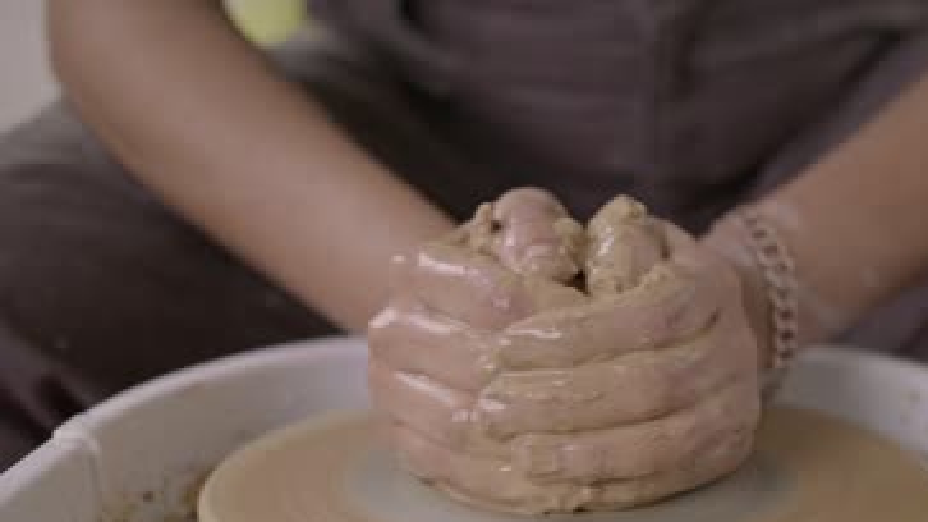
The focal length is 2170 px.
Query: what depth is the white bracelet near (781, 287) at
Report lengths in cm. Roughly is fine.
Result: 89
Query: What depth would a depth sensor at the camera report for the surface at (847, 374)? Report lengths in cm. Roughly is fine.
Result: 91
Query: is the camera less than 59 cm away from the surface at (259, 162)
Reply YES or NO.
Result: NO
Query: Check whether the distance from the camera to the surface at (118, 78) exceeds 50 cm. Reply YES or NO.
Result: YES
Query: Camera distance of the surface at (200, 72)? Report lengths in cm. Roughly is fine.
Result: 95
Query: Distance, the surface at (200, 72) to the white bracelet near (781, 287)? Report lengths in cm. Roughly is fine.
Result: 27
